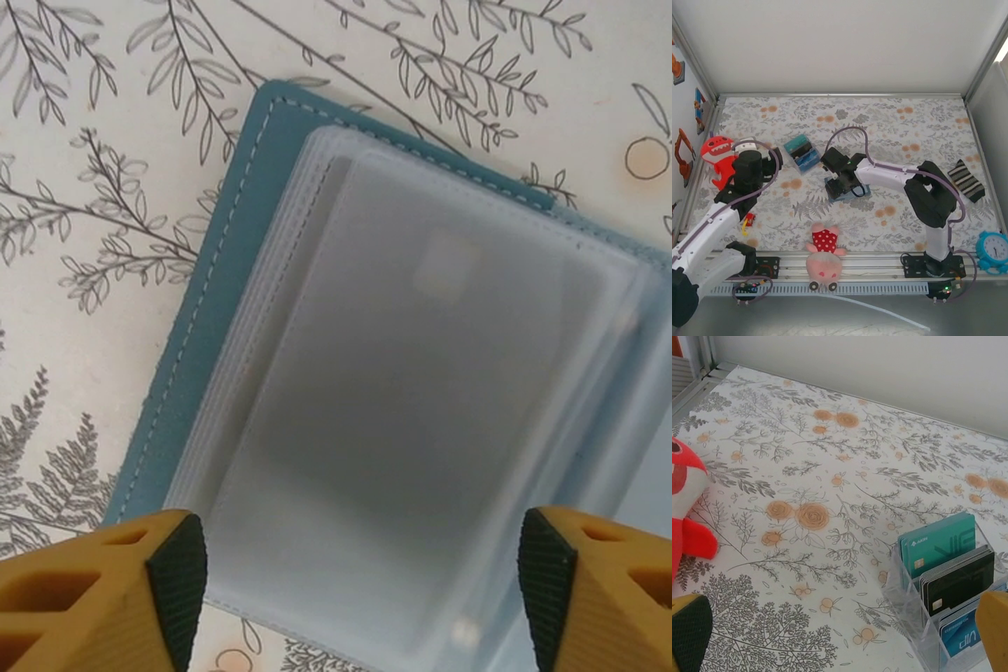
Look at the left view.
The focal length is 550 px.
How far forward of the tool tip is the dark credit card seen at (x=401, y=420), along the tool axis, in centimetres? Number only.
2.0

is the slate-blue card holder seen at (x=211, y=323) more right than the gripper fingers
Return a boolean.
False

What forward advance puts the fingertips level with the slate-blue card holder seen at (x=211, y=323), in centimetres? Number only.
2.9

